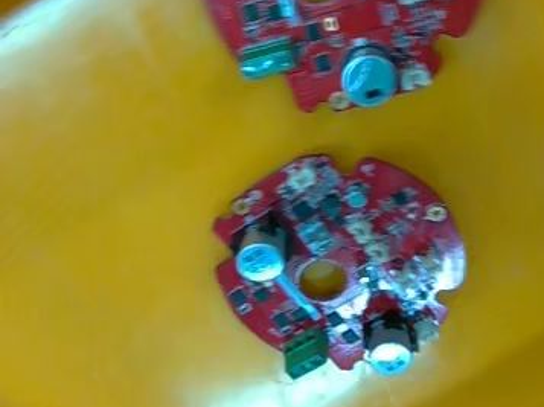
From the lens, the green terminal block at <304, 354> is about 22.7 centimeters away.
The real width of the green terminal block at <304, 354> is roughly 1.7 centimeters.
